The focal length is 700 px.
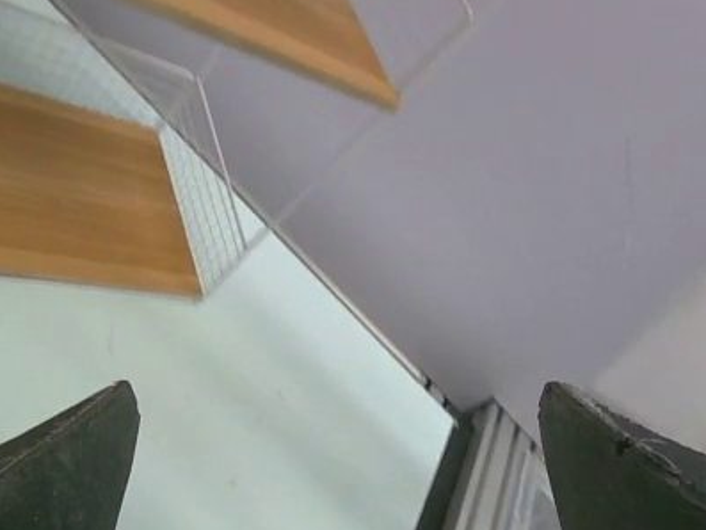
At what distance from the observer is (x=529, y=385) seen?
794 mm

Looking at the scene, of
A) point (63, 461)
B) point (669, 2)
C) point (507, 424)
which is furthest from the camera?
point (507, 424)

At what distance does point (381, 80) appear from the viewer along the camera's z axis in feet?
1.502

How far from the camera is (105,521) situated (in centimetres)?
12.7

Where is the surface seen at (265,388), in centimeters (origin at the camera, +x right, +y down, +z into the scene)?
(-7.5, 10.7, 59.1)

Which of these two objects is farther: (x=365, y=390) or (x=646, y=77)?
(x=365, y=390)

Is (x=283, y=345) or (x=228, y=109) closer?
(x=283, y=345)

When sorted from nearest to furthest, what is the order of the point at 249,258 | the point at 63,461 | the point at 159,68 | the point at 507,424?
the point at 63,461, the point at 249,258, the point at 159,68, the point at 507,424

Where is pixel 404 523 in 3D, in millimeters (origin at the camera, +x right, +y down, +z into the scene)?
(46, 233, 609)

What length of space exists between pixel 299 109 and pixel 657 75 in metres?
0.341

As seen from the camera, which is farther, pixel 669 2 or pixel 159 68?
pixel 159 68

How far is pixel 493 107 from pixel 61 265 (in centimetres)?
41.2

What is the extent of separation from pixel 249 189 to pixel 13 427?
1.385 feet

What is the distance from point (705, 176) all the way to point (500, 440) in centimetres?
35.1

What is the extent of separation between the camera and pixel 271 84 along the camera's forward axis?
73.3cm

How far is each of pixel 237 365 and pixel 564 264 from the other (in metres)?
0.351

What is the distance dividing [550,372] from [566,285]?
0.368 feet

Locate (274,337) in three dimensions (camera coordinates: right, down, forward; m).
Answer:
(-0.072, 0.067, 0.637)

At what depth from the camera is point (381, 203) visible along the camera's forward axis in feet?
2.467

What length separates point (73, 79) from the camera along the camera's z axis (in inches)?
25.34

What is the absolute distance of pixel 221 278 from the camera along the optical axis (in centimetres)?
58.9

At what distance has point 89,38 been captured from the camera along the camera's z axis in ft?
2.111

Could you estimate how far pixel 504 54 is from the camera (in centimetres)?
65.0
